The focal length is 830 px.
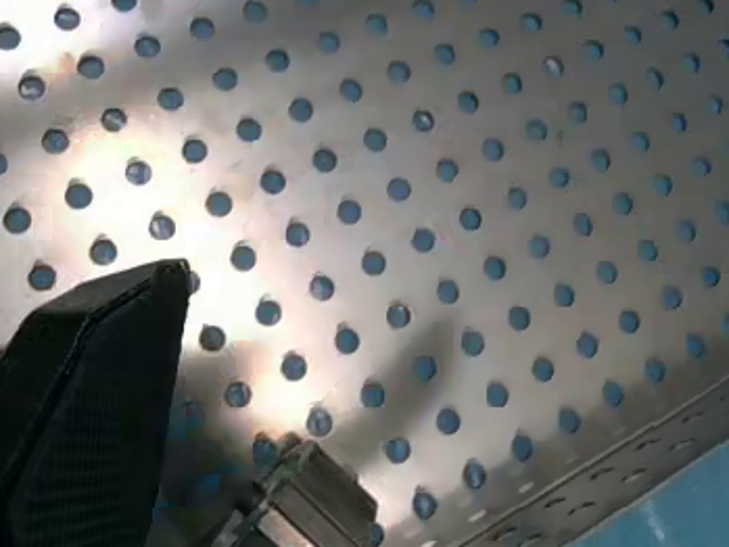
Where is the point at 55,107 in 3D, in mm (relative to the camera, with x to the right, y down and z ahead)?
(-75, -40, 196)

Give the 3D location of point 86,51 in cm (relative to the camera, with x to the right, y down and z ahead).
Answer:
(-6.9, -5.5, 20.0)

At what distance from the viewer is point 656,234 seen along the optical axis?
229 mm

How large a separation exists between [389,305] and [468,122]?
5.6 cm

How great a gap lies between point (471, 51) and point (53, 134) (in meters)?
0.113

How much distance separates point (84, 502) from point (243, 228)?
135 mm

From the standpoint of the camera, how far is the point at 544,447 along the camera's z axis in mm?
213

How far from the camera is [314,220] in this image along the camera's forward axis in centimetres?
20.8

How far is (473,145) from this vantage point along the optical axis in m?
0.221

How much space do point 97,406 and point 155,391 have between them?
0.62 inches

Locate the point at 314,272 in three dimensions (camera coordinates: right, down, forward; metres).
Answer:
(-0.012, 0.000, 0.207)

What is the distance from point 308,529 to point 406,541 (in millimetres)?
39

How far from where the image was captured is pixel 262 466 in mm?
198

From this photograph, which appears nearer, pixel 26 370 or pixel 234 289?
pixel 26 370

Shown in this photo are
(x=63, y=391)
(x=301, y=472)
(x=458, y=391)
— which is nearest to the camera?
(x=63, y=391)

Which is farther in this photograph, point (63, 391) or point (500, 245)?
point (500, 245)

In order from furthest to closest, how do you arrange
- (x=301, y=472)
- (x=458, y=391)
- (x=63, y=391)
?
(x=458, y=391) > (x=301, y=472) > (x=63, y=391)

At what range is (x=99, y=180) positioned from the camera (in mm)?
197

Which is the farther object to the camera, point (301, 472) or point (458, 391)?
point (458, 391)

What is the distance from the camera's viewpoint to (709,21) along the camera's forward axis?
0.801ft

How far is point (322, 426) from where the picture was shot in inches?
7.94

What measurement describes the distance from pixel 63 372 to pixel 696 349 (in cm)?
19.6

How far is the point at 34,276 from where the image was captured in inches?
7.58
